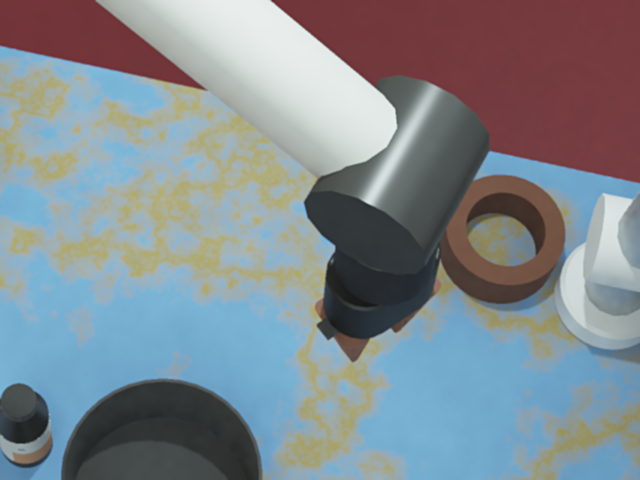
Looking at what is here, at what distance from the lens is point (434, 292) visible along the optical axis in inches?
53.06

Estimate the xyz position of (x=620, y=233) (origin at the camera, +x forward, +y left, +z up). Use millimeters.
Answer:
(1550, -260, 6)

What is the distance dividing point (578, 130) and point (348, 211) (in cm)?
175.9

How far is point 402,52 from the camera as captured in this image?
2.870m

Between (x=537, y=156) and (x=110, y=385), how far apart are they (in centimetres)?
132.0

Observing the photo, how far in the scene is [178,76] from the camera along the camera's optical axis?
9.240ft

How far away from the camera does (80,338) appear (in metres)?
1.655

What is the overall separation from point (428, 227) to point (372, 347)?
1.834 feet

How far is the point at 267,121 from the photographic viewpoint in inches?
44.13

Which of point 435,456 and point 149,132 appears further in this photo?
point 149,132

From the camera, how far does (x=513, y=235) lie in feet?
5.699

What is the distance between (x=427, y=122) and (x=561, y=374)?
60.3cm

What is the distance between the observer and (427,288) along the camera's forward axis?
1308 millimetres

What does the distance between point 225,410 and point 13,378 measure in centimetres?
21.4

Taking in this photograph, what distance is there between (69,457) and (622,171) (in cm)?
149.3

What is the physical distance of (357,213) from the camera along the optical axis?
1131 mm

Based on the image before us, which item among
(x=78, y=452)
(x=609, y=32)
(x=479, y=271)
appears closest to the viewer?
(x=78, y=452)

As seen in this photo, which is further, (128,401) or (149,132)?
(149,132)

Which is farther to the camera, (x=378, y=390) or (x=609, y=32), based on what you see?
(x=609, y=32)

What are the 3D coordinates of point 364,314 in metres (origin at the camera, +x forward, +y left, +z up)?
(1.279, -0.032, -0.053)

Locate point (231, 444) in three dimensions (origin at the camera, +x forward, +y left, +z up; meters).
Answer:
(1.609, 0.080, -0.184)

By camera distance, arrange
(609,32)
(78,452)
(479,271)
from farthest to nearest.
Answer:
(609,32), (479,271), (78,452)

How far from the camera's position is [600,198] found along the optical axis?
1608 mm
